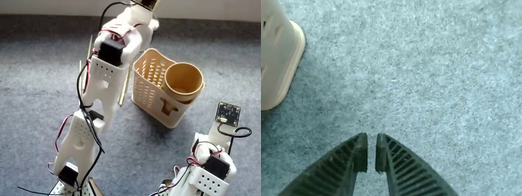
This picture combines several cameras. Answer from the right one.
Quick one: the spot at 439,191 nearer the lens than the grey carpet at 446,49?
Yes.
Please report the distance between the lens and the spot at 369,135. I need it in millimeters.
185 millimeters.
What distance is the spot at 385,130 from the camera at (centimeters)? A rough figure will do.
19 centimeters.
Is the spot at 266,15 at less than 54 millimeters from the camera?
No.
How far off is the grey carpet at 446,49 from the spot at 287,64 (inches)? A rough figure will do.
5 inches.
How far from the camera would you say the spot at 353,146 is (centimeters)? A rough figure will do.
12 centimeters.
